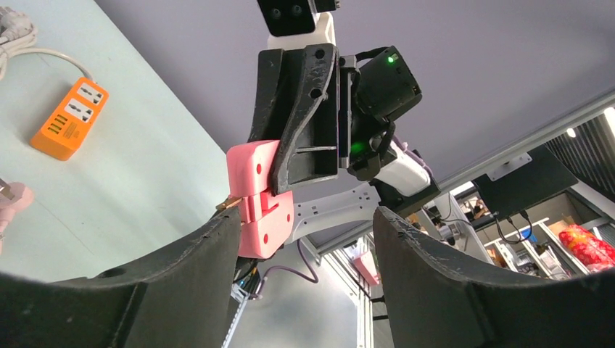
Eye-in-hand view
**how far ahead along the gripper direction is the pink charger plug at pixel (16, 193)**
Around 13.3 cm to go.

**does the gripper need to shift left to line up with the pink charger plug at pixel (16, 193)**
yes

